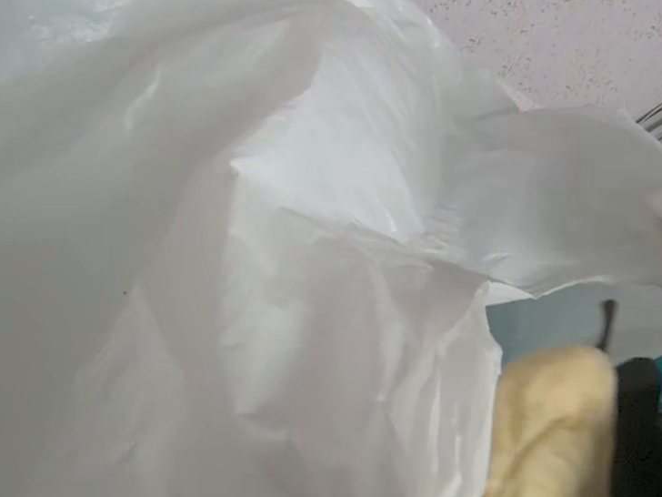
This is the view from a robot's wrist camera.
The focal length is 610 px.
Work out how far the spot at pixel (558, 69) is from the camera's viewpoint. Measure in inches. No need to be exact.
~29 in
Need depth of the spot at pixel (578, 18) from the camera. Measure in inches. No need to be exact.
~26 in
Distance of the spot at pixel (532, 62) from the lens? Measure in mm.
~724 mm
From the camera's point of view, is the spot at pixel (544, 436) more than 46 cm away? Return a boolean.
false
